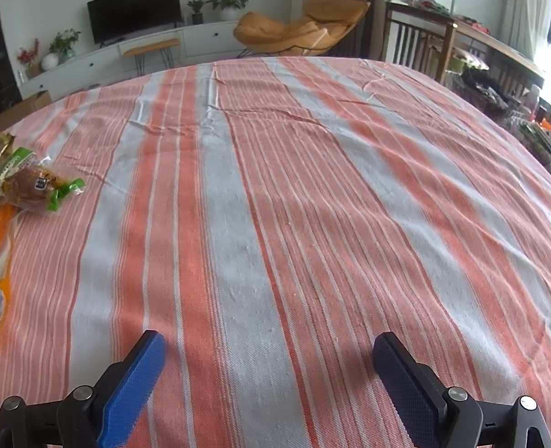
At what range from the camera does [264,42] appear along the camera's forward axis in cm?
145.9

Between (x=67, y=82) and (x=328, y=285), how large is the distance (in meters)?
3.031

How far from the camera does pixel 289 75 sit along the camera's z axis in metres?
0.362

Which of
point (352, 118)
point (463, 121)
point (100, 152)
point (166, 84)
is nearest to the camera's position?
point (100, 152)

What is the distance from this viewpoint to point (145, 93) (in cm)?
33.4

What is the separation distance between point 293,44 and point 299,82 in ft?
4.526

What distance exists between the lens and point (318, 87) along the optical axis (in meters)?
0.327

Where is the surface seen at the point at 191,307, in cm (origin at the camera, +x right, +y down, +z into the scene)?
(-3.9, 3.9, 12.4)

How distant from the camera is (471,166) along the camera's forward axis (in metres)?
0.222

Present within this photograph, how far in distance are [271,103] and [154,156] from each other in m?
0.137

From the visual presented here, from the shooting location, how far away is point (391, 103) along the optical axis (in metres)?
0.307

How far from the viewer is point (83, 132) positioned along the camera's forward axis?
0.874 ft

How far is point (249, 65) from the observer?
402 millimetres

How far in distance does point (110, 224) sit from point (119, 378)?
0.389 feet

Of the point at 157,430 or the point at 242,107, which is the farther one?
the point at 242,107

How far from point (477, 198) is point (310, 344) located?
0.184m

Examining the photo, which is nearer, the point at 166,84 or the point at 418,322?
the point at 418,322

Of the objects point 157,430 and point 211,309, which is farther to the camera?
point 211,309

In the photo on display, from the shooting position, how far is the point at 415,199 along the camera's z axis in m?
0.182

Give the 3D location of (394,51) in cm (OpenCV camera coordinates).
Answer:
(92.2, -137.9, 176.7)

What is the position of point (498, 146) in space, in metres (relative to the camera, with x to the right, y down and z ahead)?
(0.282, -0.109, 0.267)

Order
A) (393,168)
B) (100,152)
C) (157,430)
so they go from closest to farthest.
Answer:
(157,430) < (393,168) < (100,152)

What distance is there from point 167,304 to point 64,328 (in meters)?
0.062
